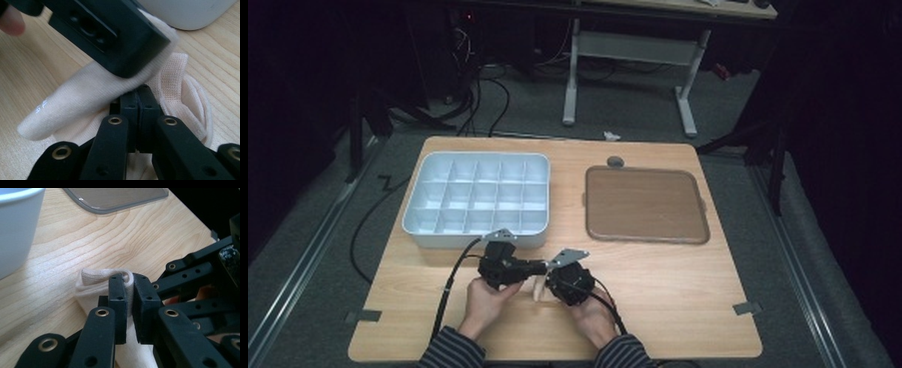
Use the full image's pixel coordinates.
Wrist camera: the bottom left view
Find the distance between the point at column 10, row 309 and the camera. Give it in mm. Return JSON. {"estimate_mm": 112}
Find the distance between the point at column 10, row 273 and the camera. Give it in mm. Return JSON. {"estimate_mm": 121}
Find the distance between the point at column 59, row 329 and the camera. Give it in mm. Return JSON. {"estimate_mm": 124}
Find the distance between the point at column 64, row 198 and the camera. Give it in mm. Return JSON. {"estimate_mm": 206}
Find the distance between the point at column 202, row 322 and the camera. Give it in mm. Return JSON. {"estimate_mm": 108}
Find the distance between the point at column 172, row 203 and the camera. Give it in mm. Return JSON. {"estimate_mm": 416}
